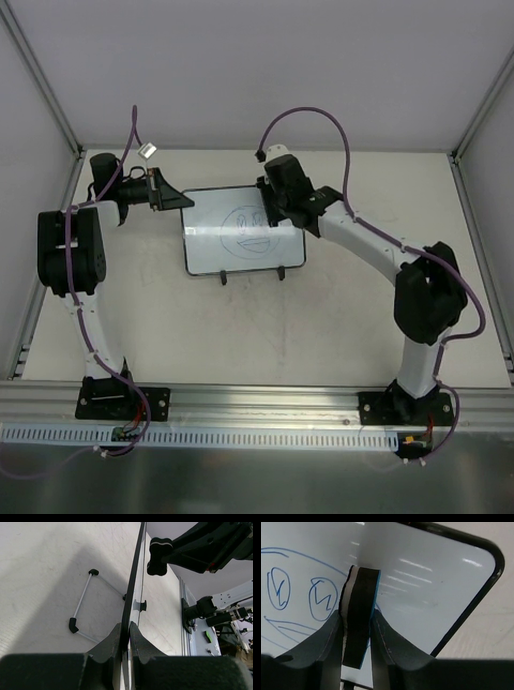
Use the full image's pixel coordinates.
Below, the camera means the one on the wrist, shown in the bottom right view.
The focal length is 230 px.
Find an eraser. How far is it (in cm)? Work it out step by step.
Location: (359, 615)
Edges: (346, 666), (363, 568)
Size in the image = √((363 - 346)² + (666 - 568)²) = 99 px
Real size ≈ 6.1 cm
Depth = focal length · real size / size in the image = 230 · 6.1 / 99 = 14.2 cm
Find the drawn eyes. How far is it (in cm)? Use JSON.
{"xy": [319, 598], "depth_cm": 20.5}
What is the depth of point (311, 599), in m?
0.207
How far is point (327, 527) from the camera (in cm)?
16.3
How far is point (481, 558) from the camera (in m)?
0.154
